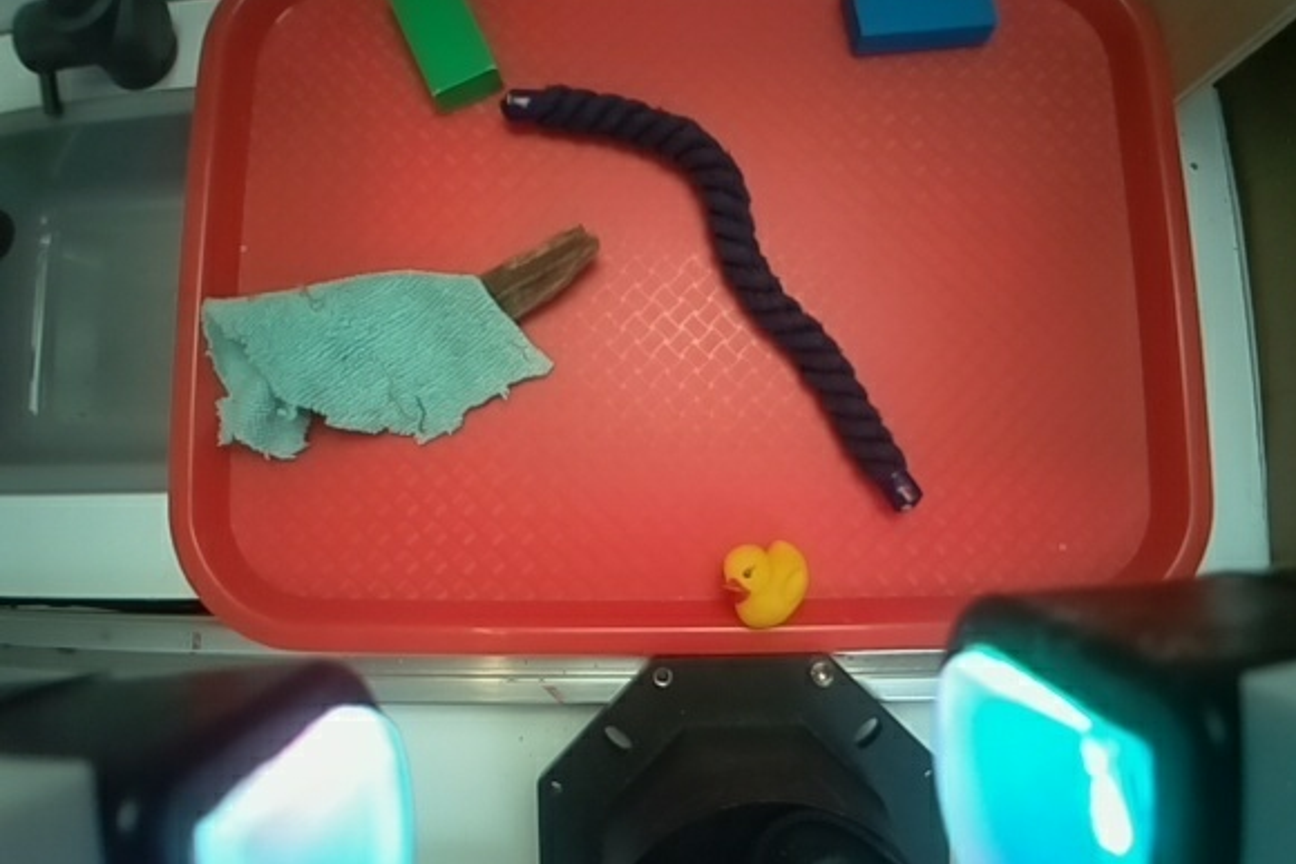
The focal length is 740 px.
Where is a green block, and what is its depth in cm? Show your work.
Position in the image: (441, 32)
Edges: (410, 50), (477, 19)
Apparent span = sqrt((477 - 410)^2 + (50 - 19)^2) = 74 px
Real span: about 3.2 cm
Distance = focal length * real span / apparent span = 740 * 3.2 / 74 = 32.0 cm
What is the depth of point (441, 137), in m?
0.314
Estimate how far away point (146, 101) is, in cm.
32.2
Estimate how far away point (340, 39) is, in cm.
31.7
